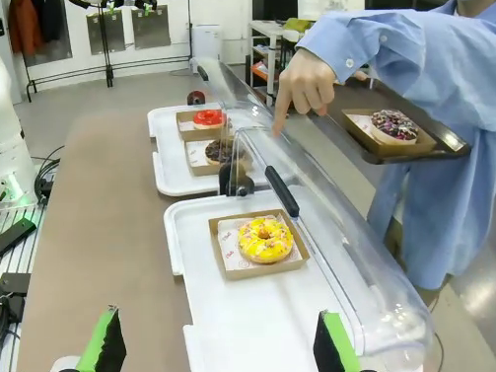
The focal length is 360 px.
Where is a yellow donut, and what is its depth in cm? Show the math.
Location: (266, 239)
Endpoints: (239, 241), (292, 241)
Size in pixels = 292 - 239 = 53 px
True size ~ 9.0 cm
Depth = focal length * true size / size in pixels = 360 * 9.0 / 53 = 61.1 cm
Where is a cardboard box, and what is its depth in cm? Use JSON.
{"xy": [284, 265], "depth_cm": 56.6}
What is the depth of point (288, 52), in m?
2.83
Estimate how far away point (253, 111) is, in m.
0.68
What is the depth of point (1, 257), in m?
0.84
